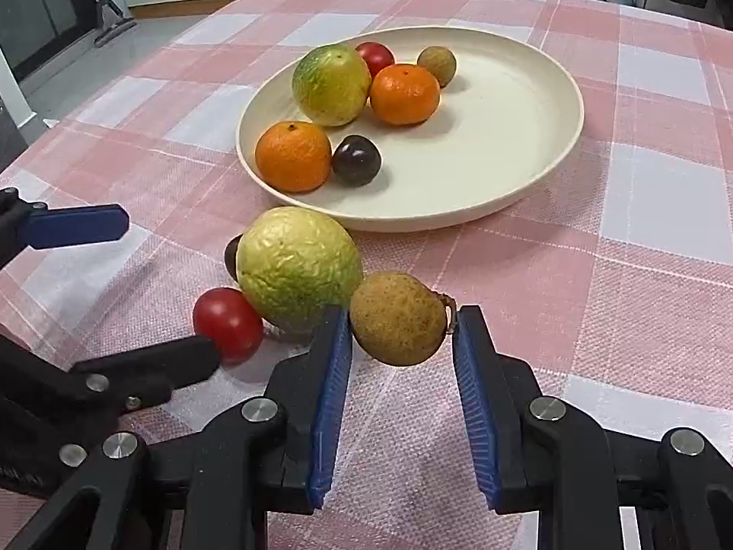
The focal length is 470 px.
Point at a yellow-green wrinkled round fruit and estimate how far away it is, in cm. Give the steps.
Pixel: (329, 78)
Endpoints: (295, 73), (367, 97)
Apparent size = sqrt((367 - 295)**2 + (97 - 73)**2) = 76 px
True size ~ 4.4 cm
Distance from the camera = focal length * true size / apparent size = 470 * 4.4 / 76 = 27.2 cm
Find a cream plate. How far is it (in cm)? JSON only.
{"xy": [507, 123], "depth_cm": 26.8}
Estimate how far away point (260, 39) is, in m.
0.422
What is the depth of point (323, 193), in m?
0.243
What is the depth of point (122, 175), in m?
0.287
